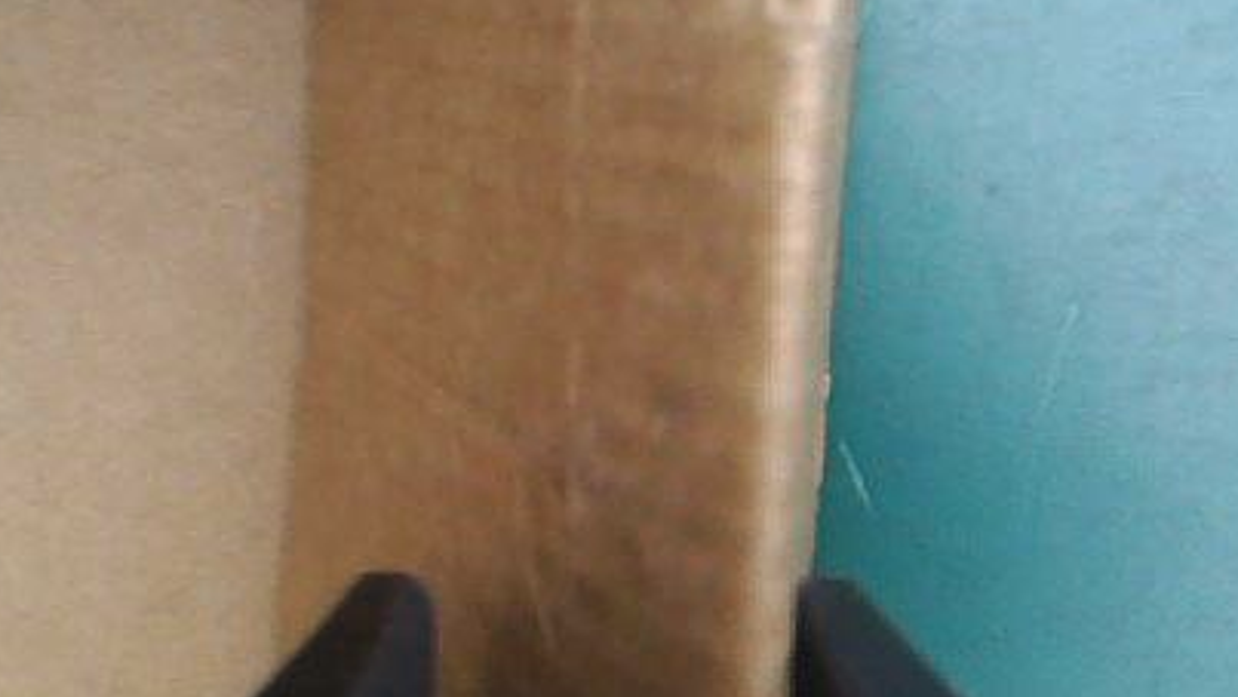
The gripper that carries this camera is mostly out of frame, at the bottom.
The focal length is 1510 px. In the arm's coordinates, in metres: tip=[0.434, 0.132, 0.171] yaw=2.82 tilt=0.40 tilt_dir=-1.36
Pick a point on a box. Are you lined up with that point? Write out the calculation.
Box: pixel (198, 176)
Going straight down, the gripper lands at: (724, 517)
Gap right in the image ≈ -0.075 m
Gap up in the image ≈ 0.045 m
Image right, in the arm's axes = (cos(yaw), sin(yaw)) = (cos(2.82), sin(2.82)) = (-0.949, 0.316)
Image up, in the arm's axes = (-sin(yaw), cos(yaw)) = (-0.316, -0.949)
Move = gap right * image right + gap up * image up = -0.075 * (-0.949, 0.316) + 0.045 * (-0.316, -0.949) = (0.057, -0.066) m
New position = tip + move = (0.434, 0.132) + (0.057, -0.066) = (0.491, 0.066) m
Length of the move = sqrt(0.057^2 + (-0.066)^2) = 0.087 m
Lined up (within 0.02 m)? 0.087 >= 0.02, so no
